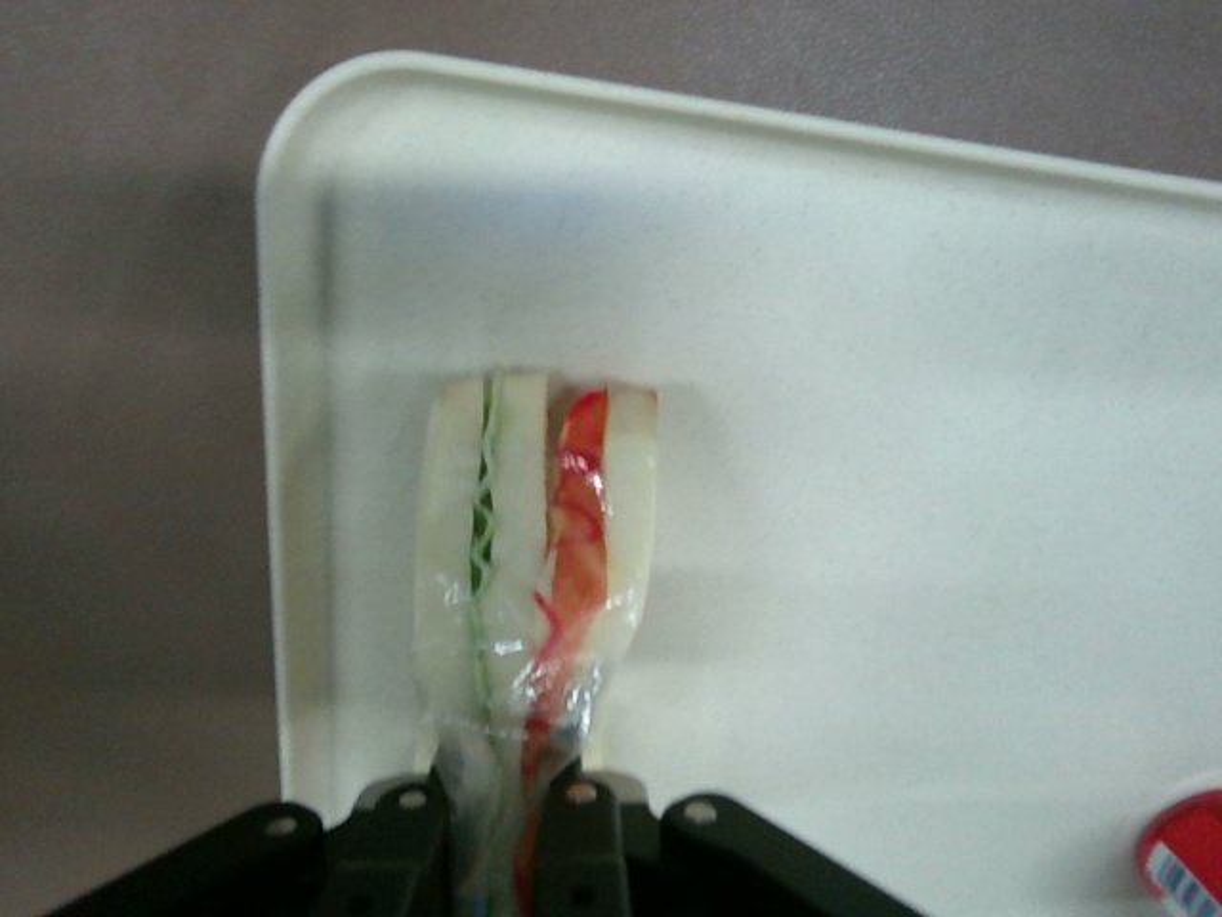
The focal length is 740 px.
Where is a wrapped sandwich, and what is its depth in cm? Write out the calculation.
Pixel: (537, 554)
Edge pixels: (416, 637), (625, 651)
Span in pixels = √((625 − 416)² + (651 − 637)²) = 209 px
Physical span ≈ 3.8 cm
Depth = focal length × physical span ÷ span in pixels = 740 × 3.8 ÷ 209 = 13.5 cm
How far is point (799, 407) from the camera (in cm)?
18.9
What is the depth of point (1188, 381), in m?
0.186
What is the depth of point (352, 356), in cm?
18.6
